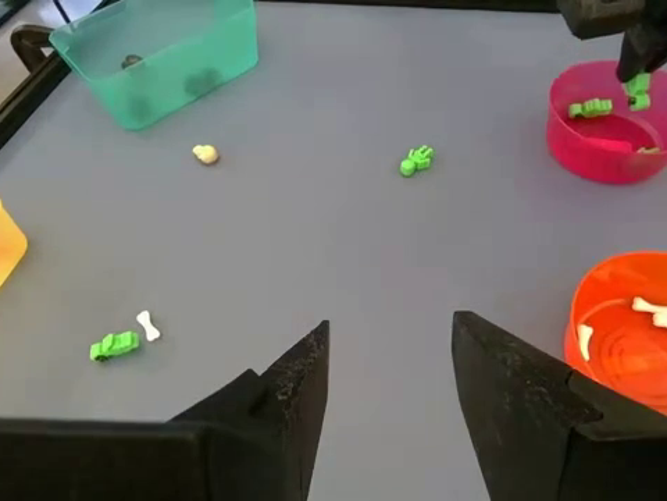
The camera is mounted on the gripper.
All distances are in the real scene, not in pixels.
The direct distance between pixel (286, 224) and pixel (152, 98) works out to 208 mm.
The direct distance between pixel (17, 194) and pixel (60, 363) works out to 202 mm.
The direct distance between pixel (95, 358) and pixel (289, 270) works out to 151 mm.
Looking through the camera, pixel (152, 98) is about 453 mm away.
